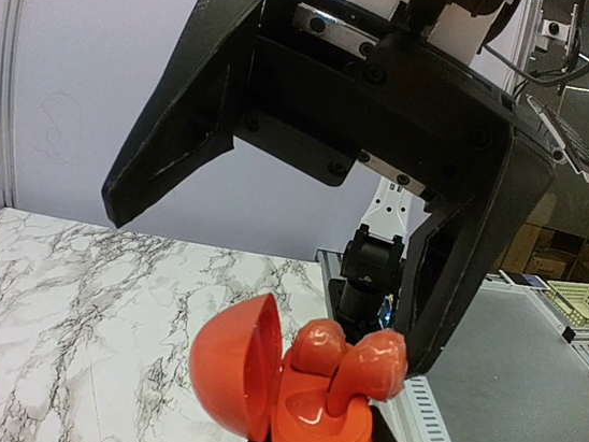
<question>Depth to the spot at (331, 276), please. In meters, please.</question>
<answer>0.642 m</answer>
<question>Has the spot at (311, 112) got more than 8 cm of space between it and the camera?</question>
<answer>yes</answer>
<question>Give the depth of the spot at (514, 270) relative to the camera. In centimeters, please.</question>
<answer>265.1 cm</answer>
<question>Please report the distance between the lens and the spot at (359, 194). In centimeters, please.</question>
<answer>69.3 cm</answer>
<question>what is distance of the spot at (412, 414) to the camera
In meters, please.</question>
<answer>0.371 m</answer>
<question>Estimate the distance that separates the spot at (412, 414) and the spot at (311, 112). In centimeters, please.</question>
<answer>38.1 cm</answer>
